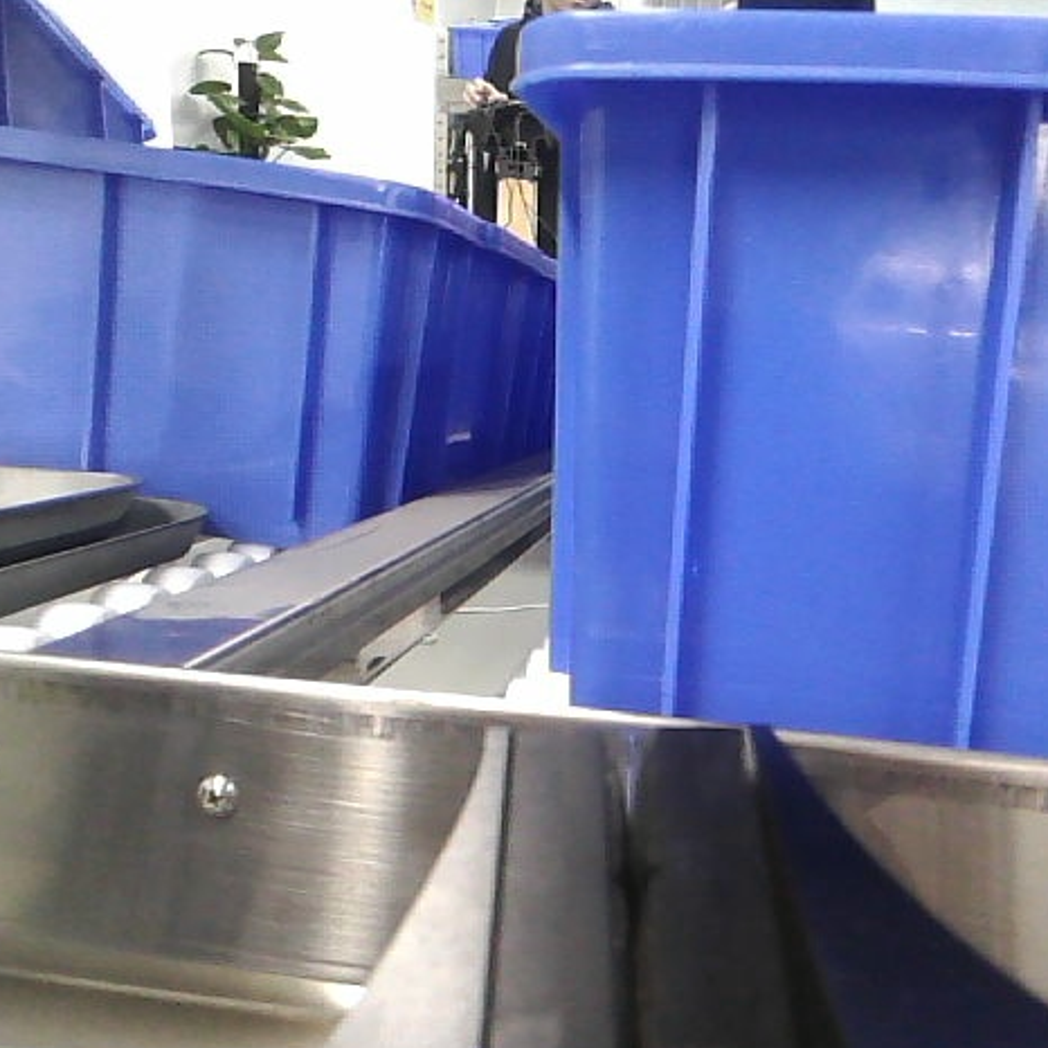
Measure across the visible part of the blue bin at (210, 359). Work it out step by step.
Physical size ≈ 16.1 cm
Opposite edges: (193, 501), (236, 159)
Size in the image = √((236 - 193)² + (501 - 159)²) = 345 px
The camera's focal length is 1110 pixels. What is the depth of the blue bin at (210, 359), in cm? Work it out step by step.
Distance = focal length · physical size / size in the image = 1110 · 16.1 / 345 = 51.8 cm
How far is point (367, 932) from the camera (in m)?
0.24
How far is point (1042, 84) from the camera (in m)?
0.23
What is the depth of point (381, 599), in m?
0.41
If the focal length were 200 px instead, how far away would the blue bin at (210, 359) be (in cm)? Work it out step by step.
Distance = focal length · physical size / size in the image = 200 · 16.1 / 345 = 9.3 cm
